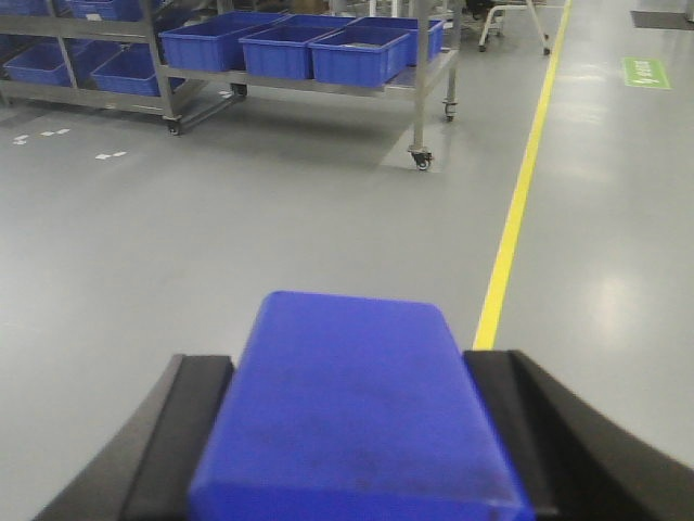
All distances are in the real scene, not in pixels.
the point at (433,492)–the point at (342,385) distance	0.03 meters.
depth excess of the point at (41,59) over the point at (433,492)	3.43 meters.
distance camera to the point at (342,385)	0.09 meters.
dist the point at (116,249) to the point at (71,464)	0.95 meters.
Distance (the point at (585,96), the point at (41,59))	3.43 meters.
range offset the point at (585,96) behind the point at (567,178)	0.84 meters.
